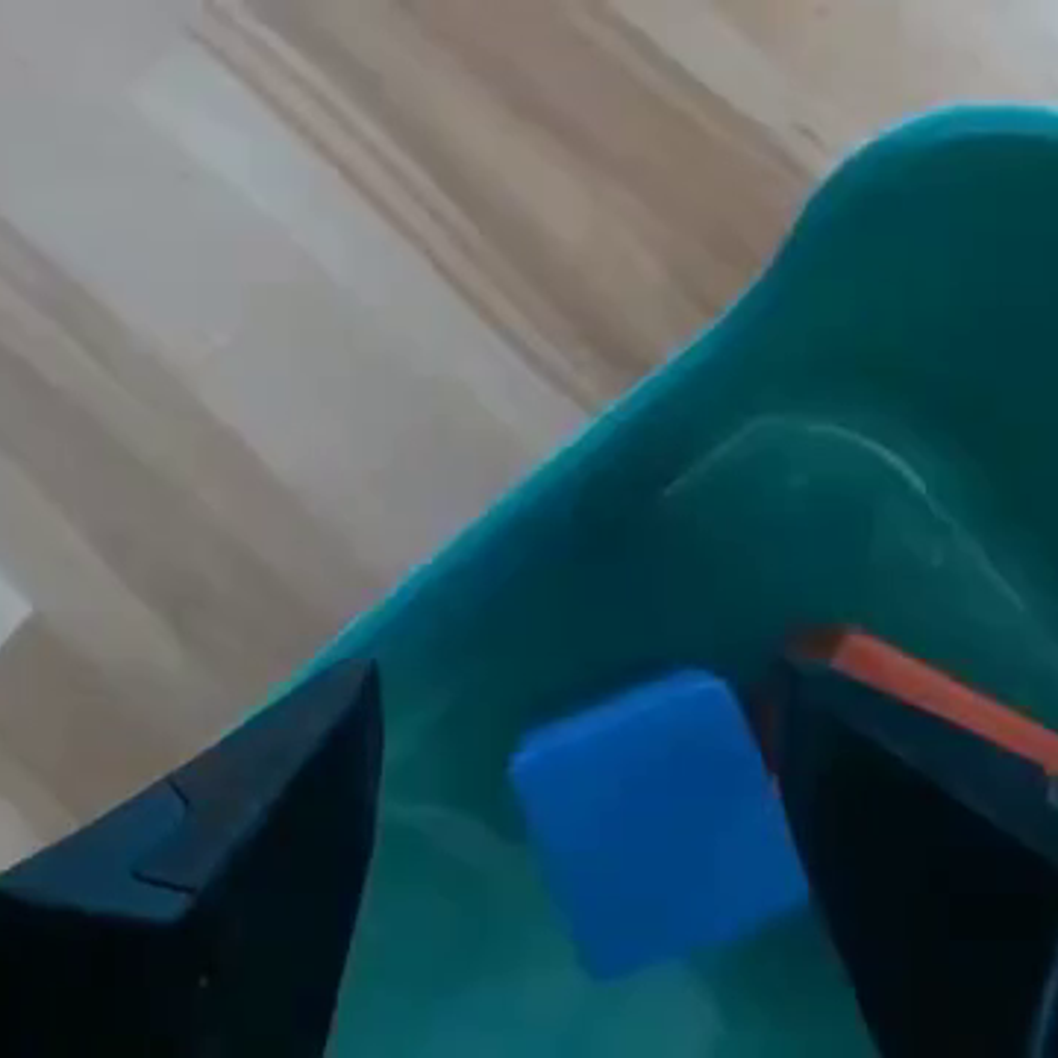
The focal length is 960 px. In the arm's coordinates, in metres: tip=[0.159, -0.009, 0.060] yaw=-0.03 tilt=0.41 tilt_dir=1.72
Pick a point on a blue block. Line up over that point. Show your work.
Blue block: pixel (639, 777)
Spot straight below the gripper: (582, 643)
Offset right in the image: about 0.006 m
Offset up in the image: about -0.013 m
Image right, in the arm's axes = (cos(yaw), sin(yaw)) = (cos(-0.03), sin(-0.03)) = (1.000, -0.030)
Image up, in the arm's axes = (-sin(yaw), cos(yaw)) = (0.030, 1.000)
Move = offset right * image right + offset up * image up = 0.006 * (1.000, -0.030) + (-0.013) * (0.030, 1.000) = (0.006, -0.013) m
New position = tip + move = (0.159, -0.009) + (0.006, -0.013) = (0.165, -0.022) m
Distance to move = sqrt(0.006^2 + (-0.013)^2) = 0.014 m
Lined up to begin with (within 0.02 m)? 0.014 < 0.02, so yes
